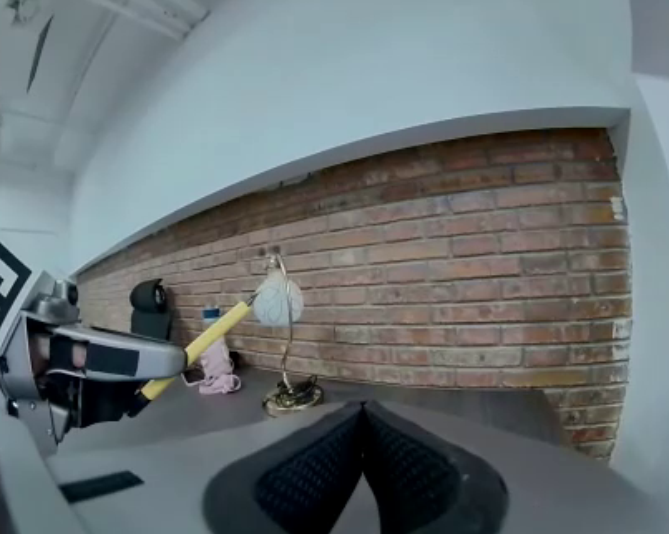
So how far away from us is the knife at column 200, row 345 in this picture? -> Roughly 0.205 m.
The knife at column 200, row 345 is how far from the spot at column 492, row 163? -> Roughly 0.714 m.
Estimate the distance between the camera and the spot at column 537, row 375. -> 0.476 m from the camera.
Give me the range from the camera to the spot at column 551, row 398. -> Looks like 0.449 m.
Estimate the distance between the camera and the spot at column 226, row 150. -> Roughly 0.833 m.
Say how far the spot at column 226, row 150 is from the spot at column 279, row 95. -> Roughly 0.267 m in a straight line.
